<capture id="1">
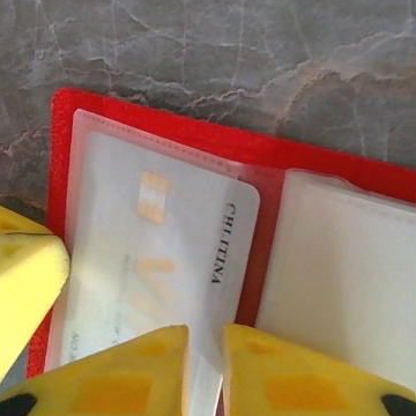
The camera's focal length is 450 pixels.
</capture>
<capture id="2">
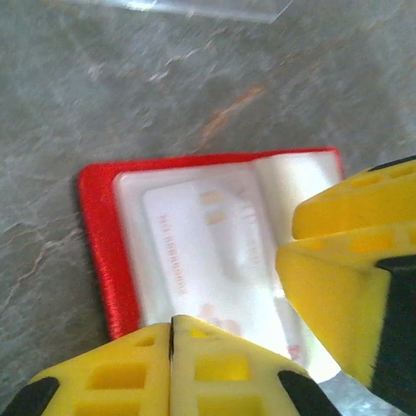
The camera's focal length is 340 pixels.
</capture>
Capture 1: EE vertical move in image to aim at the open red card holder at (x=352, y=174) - up
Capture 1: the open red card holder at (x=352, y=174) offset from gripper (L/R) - right 3 cm
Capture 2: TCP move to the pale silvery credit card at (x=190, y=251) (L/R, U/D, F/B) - right 0 cm, up 1 cm and forward 3 cm
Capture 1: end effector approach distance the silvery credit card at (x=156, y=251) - 2 cm
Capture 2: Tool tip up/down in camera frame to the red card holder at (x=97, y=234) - up
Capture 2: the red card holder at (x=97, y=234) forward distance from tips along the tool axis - 2 cm
